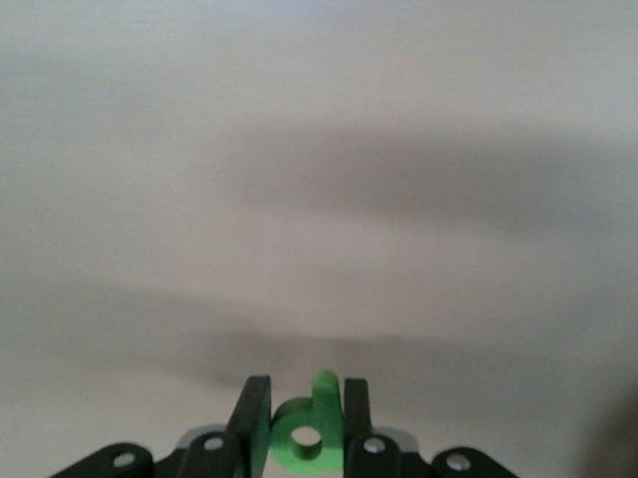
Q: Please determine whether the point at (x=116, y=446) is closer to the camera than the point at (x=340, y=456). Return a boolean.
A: True
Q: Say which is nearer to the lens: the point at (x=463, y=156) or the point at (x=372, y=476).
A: The point at (x=372, y=476)
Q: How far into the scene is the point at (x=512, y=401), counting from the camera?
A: 20.5 cm
